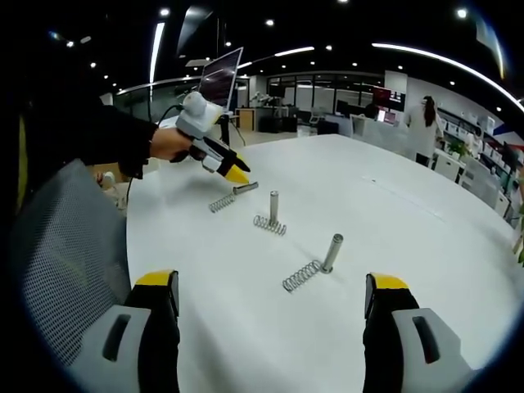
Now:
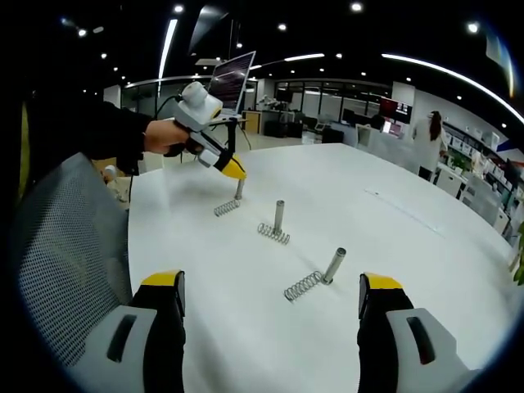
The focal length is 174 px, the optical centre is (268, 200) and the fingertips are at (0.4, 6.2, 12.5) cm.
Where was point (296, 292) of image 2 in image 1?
[295, 283]
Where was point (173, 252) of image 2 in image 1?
[171, 251]
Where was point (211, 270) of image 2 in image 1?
[208, 266]
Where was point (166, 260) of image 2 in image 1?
[164, 260]
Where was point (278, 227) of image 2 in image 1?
[274, 218]
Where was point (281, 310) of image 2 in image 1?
[280, 301]
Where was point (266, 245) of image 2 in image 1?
[262, 237]
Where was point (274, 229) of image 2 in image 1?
[270, 221]
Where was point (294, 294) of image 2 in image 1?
[293, 284]
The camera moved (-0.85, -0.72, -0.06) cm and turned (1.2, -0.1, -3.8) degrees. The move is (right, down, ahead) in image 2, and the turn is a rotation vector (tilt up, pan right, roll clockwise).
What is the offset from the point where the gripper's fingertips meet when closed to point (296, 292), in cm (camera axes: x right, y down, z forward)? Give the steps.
Same point in image 1: (295, 283)
Lens distortion: too large to triangulate
Depth ≈ 18.7 cm
Right of the camera ≈ 3.3 cm
Down from the camera ≈ 11.2 cm
Offset = (right, down, depth) - fingertips = (3.3, 11.2, 18.7) - (0.4, 6.2, 12.5) = (2.9, 5.0, 6.2) cm
Is that point where the fingertips would close? no
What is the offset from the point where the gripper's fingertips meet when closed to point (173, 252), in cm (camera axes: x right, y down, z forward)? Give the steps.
Same point in image 1: (171, 251)
Lens distortion: too large to triangulate
Depth ≈ 22.0 cm
Right of the camera ≈ -14.1 cm
Down from the camera ≈ 7.7 cm
Offset = (right, down, depth) - fingertips = (-14.1, 7.7, 22.0) - (0.4, 6.2, 12.5) = (-14.5, 1.5, 9.5) cm
Is that point where the fingertips would close? no
